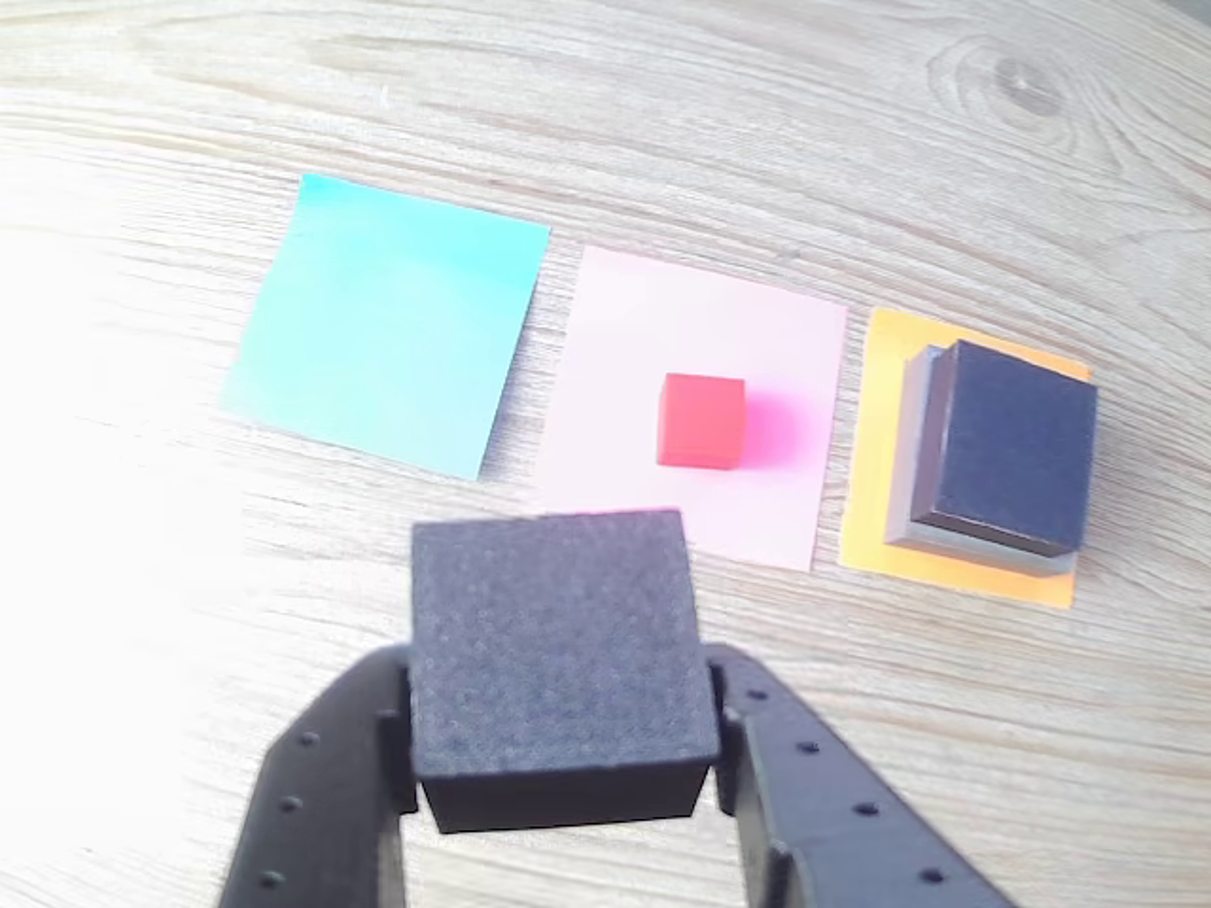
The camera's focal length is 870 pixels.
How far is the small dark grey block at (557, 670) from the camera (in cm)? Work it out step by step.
True span ~ 3.8 cm
Edge pixels: (413, 680), (704, 661)
Span in pixels = sqrt((704 - 413)**2 + (680 - 661)**2) = 292 px
Distance from the camera = focal length * true span / span in pixels = 870 * 3.8 / 292 = 11.3 cm
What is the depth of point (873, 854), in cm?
7.4
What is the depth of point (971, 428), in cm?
27.4
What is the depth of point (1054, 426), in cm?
27.5
